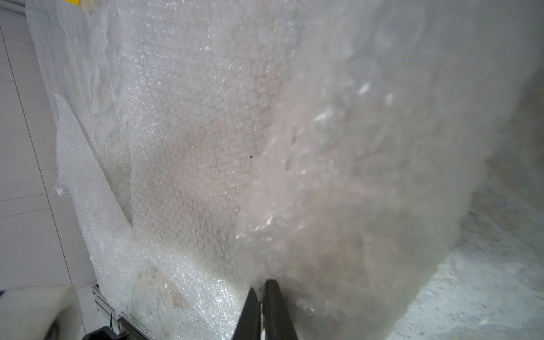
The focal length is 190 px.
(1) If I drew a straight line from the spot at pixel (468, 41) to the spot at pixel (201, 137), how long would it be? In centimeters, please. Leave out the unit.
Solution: 18.1
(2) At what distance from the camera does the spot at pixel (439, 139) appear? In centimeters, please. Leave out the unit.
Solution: 8.9
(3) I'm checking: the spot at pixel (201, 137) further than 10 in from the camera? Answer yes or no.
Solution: no
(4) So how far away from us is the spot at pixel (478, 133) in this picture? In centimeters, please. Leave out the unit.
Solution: 8.2
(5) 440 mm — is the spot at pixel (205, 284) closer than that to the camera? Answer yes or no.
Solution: yes
